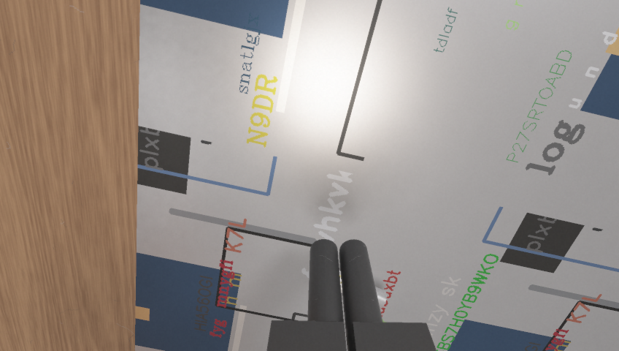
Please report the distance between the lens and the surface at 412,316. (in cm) 19.7
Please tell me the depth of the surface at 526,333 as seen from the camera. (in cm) 19.8
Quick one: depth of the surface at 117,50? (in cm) 14.5
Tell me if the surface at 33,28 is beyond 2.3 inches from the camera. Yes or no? yes
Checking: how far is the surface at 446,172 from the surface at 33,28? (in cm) 19.9
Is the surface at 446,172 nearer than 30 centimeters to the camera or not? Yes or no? yes
